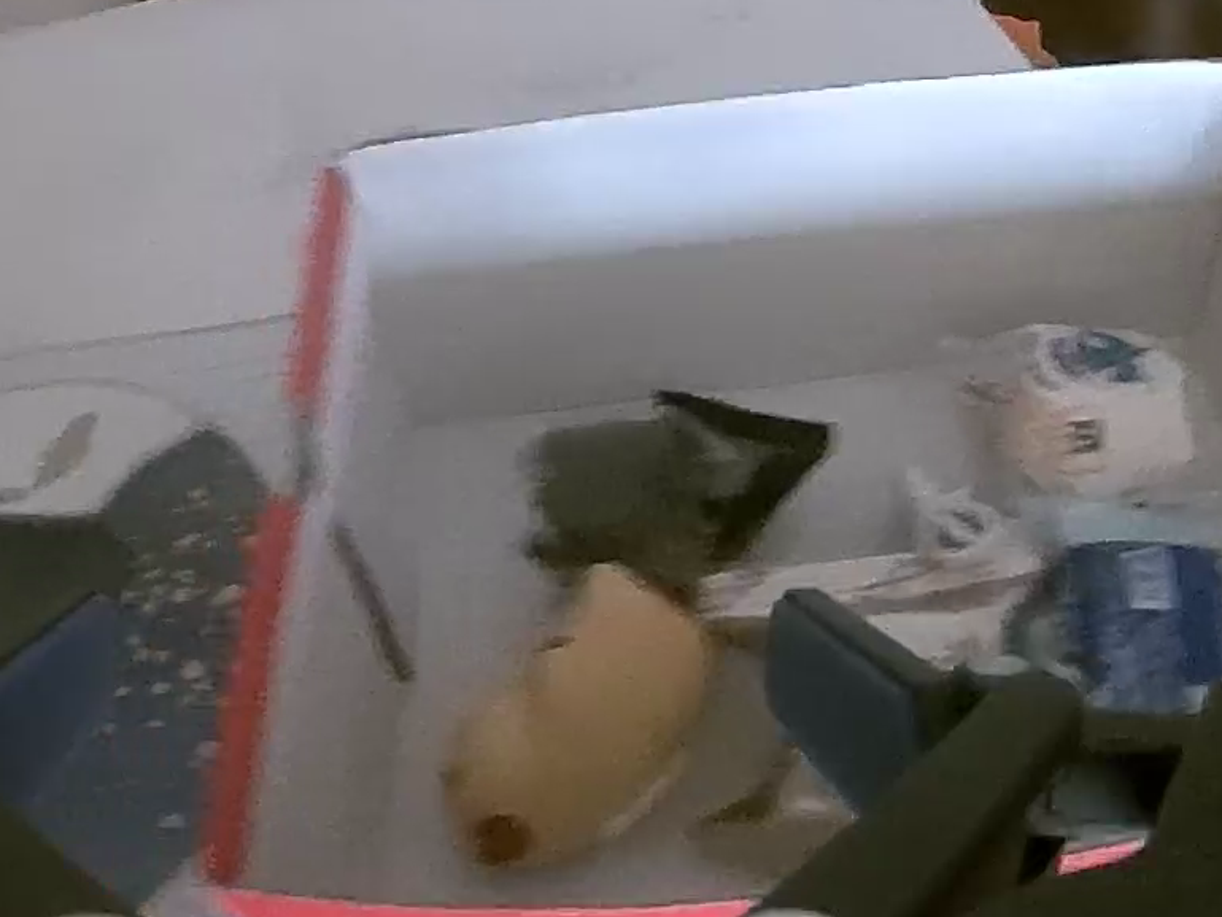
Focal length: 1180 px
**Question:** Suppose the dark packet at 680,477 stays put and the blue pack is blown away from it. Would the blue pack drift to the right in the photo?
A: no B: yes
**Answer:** B

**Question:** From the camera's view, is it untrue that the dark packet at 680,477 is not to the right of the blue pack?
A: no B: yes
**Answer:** A

